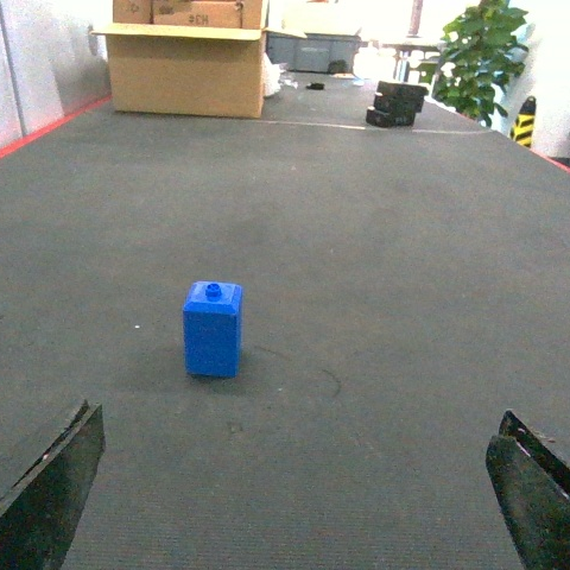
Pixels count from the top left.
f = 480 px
Actual length of the small bright blue plastic block, please. Reply in plain English. -> About 8.2 centimetres, I think.
Teleop here, how wide is the small bright blue plastic block so I can set the jaws? Reply in plain English. -> It measures about 4.7 centimetres.
Could you estimate how far the small bright blue plastic block is from the camera? Reply in plain English. -> It's roughly 39.1 centimetres from the lens.
